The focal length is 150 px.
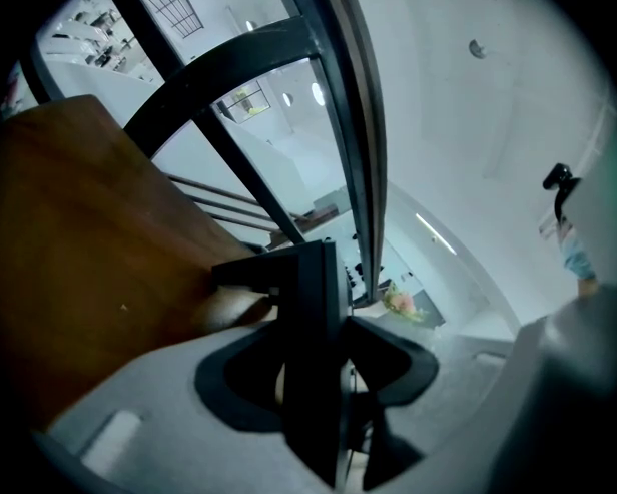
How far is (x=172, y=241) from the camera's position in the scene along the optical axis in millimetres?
134

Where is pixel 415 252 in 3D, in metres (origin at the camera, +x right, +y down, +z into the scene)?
(3.052, 0.146, 3.814)

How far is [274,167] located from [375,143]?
6.229 feet

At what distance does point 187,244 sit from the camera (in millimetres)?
156

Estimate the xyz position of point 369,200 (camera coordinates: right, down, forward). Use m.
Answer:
(0.168, -0.128, 0.393)

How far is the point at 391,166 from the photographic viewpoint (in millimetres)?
2549

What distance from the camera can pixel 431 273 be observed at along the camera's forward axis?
11.261ft

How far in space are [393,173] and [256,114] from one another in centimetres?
533.6

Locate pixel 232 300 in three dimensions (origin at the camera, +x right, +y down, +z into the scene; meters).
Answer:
(-0.104, 0.074, 0.190)

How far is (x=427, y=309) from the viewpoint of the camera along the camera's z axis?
3.43m

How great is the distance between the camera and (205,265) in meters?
0.17

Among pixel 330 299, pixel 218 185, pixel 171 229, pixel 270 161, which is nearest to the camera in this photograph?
pixel 330 299

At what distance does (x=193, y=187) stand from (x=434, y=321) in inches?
225.14

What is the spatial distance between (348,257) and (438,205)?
303.9 cm

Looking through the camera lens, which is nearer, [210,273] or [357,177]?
[210,273]

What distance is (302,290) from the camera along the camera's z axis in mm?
100

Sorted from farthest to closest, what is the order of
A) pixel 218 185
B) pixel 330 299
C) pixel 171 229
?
1. pixel 218 185
2. pixel 171 229
3. pixel 330 299

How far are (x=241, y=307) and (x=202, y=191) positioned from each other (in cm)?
171.1

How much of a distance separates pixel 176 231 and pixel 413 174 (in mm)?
3268

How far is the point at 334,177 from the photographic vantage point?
410.4 centimetres

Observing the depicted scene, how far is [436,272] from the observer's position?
328.7 cm

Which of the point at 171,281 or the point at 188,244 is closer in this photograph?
the point at 171,281

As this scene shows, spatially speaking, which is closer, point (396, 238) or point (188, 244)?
point (188, 244)
